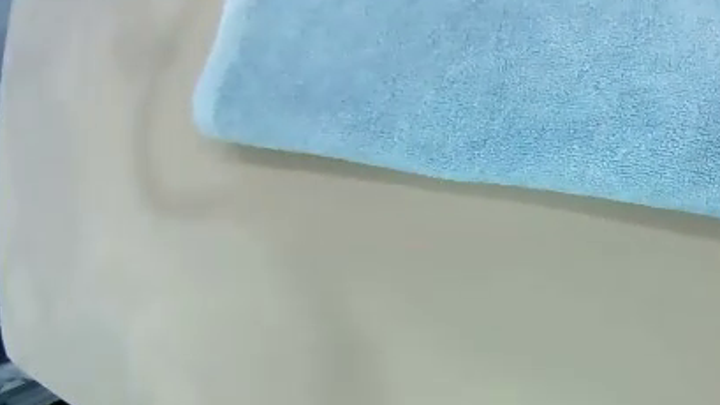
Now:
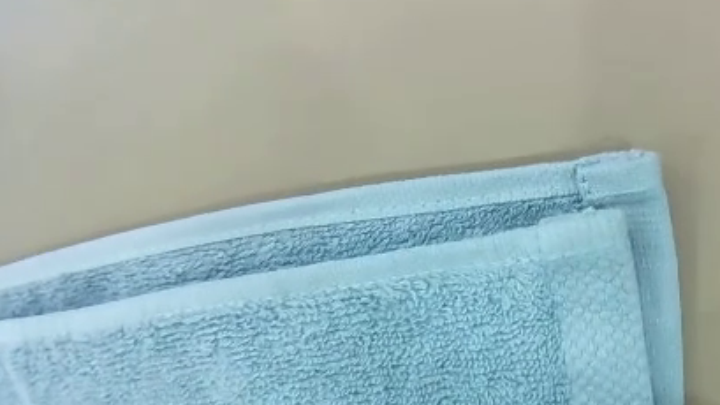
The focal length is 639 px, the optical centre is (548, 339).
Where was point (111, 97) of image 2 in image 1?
out of view
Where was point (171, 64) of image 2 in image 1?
out of view
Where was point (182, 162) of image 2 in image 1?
out of view
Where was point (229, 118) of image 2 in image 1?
out of view
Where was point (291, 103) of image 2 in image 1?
out of view
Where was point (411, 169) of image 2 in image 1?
out of view
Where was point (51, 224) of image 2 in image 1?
out of view
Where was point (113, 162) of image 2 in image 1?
out of view
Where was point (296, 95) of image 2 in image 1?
out of view
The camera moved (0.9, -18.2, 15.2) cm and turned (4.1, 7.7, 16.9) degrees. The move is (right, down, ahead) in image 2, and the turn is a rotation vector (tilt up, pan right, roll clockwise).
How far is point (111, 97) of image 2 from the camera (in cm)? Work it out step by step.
Match in image 1: out of view, so can't triangulate
Depth by eye ≈ 13.6 cm
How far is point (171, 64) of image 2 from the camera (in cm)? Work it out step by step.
Match in image 1: out of view, so can't triangulate
Depth by eye ≈ 13.3 cm
